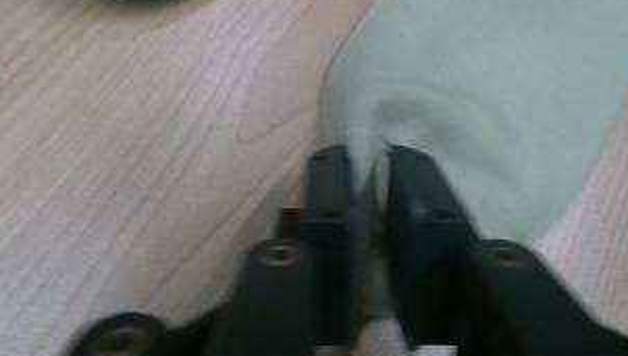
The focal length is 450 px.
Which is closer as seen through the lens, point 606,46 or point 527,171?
point 527,171

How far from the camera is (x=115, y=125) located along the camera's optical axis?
0.115 meters

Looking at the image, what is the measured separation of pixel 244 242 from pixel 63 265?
1.60 inches

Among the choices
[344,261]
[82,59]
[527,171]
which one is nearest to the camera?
[344,261]

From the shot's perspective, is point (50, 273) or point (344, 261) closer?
point (344, 261)

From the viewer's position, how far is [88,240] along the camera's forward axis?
0.105 meters

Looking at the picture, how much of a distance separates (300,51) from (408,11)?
1.24 inches

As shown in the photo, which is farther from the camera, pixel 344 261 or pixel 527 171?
pixel 527 171

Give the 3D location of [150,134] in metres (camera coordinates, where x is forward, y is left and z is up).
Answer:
(0.115, 0.042, 0.011)

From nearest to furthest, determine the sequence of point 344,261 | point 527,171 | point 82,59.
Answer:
1. point 344,261
2. point 527,171
3. point 82,59

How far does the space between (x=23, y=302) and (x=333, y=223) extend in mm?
74

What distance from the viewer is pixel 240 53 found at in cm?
12.6

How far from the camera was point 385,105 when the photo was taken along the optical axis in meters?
0.103

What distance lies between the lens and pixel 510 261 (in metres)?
0.068

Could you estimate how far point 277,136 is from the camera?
118mm

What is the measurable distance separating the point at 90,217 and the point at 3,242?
0.019 meters

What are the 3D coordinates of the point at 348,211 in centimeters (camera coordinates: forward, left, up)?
(7.7, -0.6, -0.6)

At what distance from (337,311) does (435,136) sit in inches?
1.88

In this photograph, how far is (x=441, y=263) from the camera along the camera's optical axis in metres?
0.074

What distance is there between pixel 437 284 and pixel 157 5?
0.109 m

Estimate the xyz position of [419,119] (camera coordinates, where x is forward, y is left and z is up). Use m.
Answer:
(0.102, -0.024, 0.013)

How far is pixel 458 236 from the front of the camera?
0.073 meters

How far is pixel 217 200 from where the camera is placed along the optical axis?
11.1 cm
